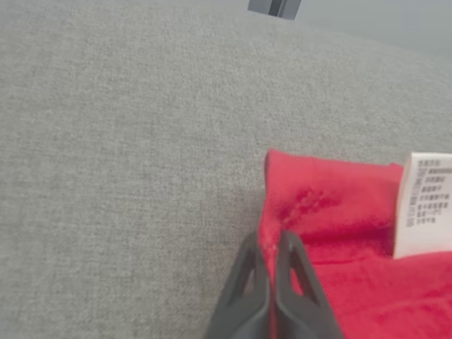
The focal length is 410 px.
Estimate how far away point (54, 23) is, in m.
0.196
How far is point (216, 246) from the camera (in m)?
0.130
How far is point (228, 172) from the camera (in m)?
0.154
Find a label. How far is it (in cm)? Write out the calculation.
Location: (431, 202)
Opposite edges: (423, 253), (441, 153)
Size in the image = sqrt((441 - 423)^2 + (253 - 153)^2) = 102 px
Real size ≈ 3.1 cm
Distance = focal length * real size / size in the image = 410 * 3.1 / 102 = 12.5 cm
